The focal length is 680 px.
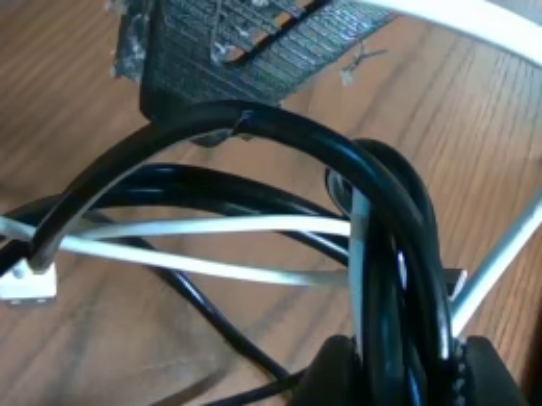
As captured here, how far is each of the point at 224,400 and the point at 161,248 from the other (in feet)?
0.198

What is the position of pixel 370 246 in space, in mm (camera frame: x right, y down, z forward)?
(13, 6, 91)

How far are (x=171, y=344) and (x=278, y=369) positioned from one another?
43 millimetres

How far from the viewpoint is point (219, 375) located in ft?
0.874

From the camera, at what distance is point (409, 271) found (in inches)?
3.49

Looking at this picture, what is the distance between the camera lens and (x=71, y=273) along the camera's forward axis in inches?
9.92

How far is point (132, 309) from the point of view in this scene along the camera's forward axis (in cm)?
25.8

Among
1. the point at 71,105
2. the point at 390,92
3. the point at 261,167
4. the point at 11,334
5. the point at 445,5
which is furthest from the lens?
the point at 390,92

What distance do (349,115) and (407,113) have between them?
0.038 m

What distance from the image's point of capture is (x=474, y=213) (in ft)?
1.152

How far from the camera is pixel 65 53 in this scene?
270mm

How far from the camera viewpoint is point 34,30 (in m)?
0.267

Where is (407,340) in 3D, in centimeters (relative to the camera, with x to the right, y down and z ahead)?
(1.8, 1.7, 8.7)

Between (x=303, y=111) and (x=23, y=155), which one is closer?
(x=23, y=155)

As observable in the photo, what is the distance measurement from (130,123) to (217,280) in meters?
0.069

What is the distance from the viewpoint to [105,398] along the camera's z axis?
24.7 centimetres

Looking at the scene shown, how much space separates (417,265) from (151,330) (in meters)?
0.185

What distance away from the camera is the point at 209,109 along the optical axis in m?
0.109

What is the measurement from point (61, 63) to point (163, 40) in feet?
0.533

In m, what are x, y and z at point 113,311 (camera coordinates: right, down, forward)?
(-0.052, 0.037, 0.255)

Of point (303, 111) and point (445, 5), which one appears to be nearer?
point (445, 5)

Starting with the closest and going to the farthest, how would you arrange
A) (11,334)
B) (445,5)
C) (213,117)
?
(445,5) → (213,117) → (11,334)
